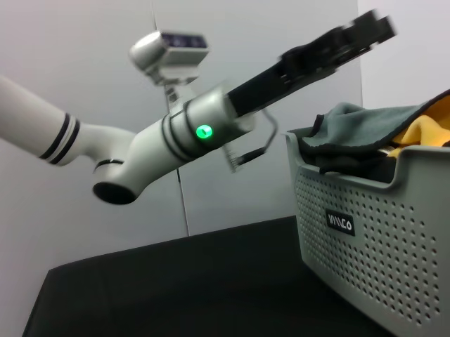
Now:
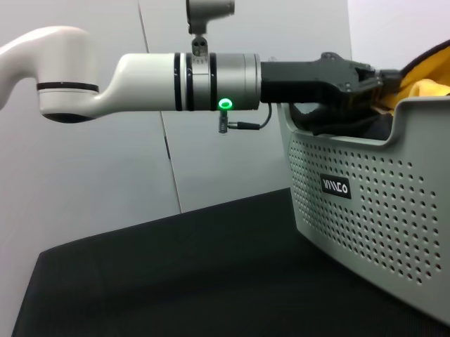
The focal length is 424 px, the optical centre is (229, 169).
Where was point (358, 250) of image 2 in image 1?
[361, 287]
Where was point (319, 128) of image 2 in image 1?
[326, 163]
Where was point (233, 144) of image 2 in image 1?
[242, 170]
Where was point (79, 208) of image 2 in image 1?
[90, 228]
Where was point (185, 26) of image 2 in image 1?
hidden
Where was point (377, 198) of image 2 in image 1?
[380, 238]
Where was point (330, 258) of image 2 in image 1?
[334, 291]
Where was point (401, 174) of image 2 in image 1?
[403, 217]
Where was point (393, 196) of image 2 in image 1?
[395, 237]
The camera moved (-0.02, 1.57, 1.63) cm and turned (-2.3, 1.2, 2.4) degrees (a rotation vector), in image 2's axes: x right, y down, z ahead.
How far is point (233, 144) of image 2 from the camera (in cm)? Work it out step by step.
In image 1: (242, 170)
Lens distortion: small
Without the rotation = (242, 170) rotated by (2.3, -1.2, -2.4) degrees = (233, 153)
Parallax in y = 153 − 144 = 9 px, too small to triangulate
Depth ≈ 79.2 cm
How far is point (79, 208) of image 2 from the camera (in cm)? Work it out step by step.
In image 1: (90, 228)
Lens distortion: small
Without the rotation = (90, 228) rotated by (2.3, -1.2, -2.4) degrees = (83, 217)
Parallax in y = 217 − 208 = 9 px, too small to triangulate
Depth ≈ 73.5 cm
